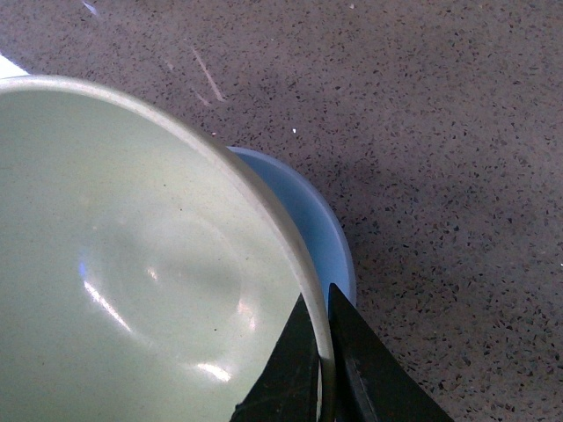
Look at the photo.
Pixel x=407, y=265 appears at a camera distance of 19 cm.
Pixel x=210, y=317 lies at roughly 13 cm from the camera.
The camera is separated from pixel x=464, y=364 by 17 cm.
Between pixel x=98, y=15 and pixel x=381, y=275, the object deeper in the scene is pixel x=98, y=15.
Seen from the camera, pixel x=539, y=132 lies at a depth of 19 cm.
From where the picture was taken, pixel x=135, y=260 is about 14 cm away.
The Euclidean distance from pixel x=98, y=15 to pixel x=210, y=317 measures 30 cm.
